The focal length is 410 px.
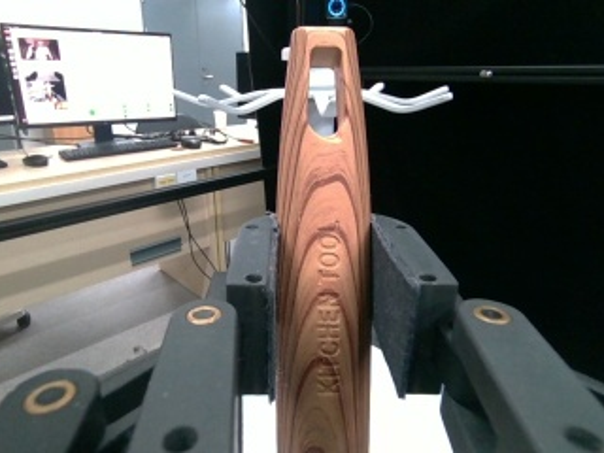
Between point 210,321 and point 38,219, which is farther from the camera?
point 38,219

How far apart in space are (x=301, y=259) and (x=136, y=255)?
154.5cm

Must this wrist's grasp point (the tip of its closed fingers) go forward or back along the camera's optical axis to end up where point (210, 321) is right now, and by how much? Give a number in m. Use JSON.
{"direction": "back", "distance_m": 0.046}

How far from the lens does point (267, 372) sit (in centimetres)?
8.1

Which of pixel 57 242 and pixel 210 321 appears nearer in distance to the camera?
pixel 210 321

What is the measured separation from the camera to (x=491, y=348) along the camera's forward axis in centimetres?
6.2

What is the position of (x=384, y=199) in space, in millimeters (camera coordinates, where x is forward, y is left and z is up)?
(1402, -275, 92)

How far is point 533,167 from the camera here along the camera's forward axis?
1.056m

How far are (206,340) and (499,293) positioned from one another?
1289 mm

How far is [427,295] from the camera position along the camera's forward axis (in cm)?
7.6

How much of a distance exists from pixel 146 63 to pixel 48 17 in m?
2.260

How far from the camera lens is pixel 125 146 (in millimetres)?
1598

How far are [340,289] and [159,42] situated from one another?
186.5cm

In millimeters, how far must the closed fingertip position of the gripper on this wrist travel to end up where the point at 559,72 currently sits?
1092

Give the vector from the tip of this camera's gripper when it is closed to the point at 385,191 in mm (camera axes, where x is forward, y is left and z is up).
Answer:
(1276, -275, 124)

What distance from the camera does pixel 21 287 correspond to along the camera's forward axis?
1.268 meters

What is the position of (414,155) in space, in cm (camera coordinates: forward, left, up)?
(127.8, -34.3, 21.7)

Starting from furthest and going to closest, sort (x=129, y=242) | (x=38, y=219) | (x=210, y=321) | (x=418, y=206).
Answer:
(x=129, y=242), (x=418, y=206), (x=38, y=219), (x=210, y=321)

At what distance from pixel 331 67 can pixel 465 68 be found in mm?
1144

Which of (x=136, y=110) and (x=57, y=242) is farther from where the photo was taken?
(x=136, y=110)

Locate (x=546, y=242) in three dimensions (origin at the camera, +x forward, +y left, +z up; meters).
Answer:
(1.079, -0.624, -0.041)

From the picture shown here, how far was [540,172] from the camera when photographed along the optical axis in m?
1.047

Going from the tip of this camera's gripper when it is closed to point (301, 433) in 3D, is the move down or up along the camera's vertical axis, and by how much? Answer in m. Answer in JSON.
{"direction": "down", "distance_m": 0.041}

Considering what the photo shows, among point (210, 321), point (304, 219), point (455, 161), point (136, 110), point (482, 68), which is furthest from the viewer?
point (136, 110)

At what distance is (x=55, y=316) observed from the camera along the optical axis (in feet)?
5.818

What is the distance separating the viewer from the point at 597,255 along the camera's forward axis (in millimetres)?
1012

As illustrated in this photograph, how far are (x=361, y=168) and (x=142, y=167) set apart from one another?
4.724 ft
